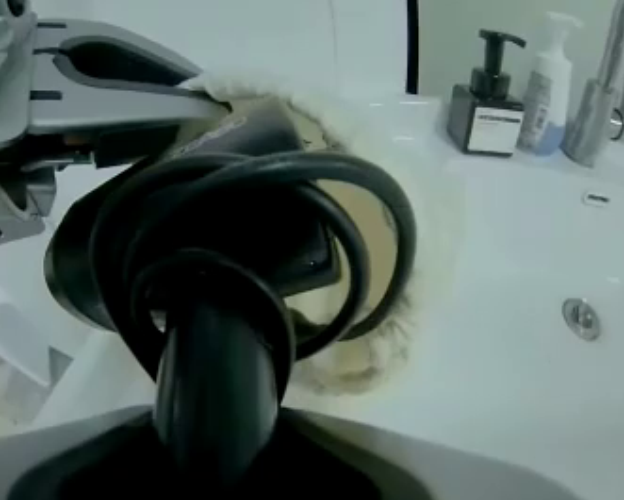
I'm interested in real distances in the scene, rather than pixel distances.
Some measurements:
**Question:** How far do you reckon point x=287, y=12 is from point x=21, y=72? Tell me briefly.
**Answer:** From point x=287, y=12 to point x=21, y=72 it is 14.7 inches.

**Question:** Estimate depth: point x=21, y=72. Use a full sentence.
**Answer:** Relative to the camera, point x=21, y=72 sits at a depth of 2.6 inches.

**Question:** How far does point x=98, y=116 lie from the point of view of this shot? Use a full sentence.
**Answer:** Relative to the camera, point x=98, y=116 sits at a depth of 3.3 inches.

